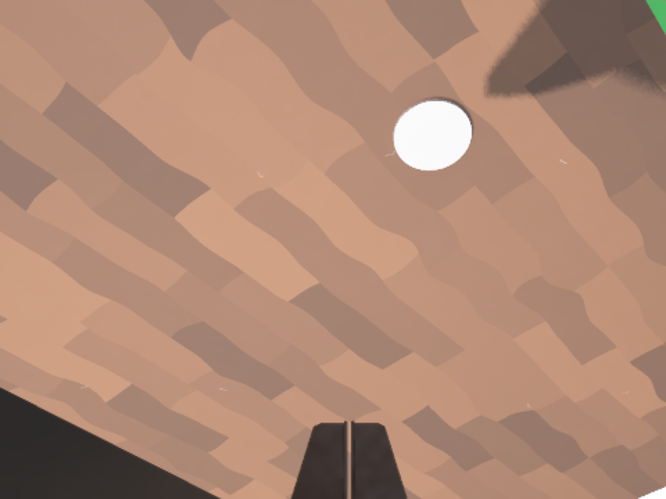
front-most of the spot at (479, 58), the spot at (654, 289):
The spot at (479, 58).
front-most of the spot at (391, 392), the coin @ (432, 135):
The coin @ (432, 135).
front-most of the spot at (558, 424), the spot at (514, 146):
The spot at (514, 146).
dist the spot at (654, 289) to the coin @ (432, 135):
11.7 centimetres.
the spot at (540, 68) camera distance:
19.6 centimetres.
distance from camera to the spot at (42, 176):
21.9 centimetres.
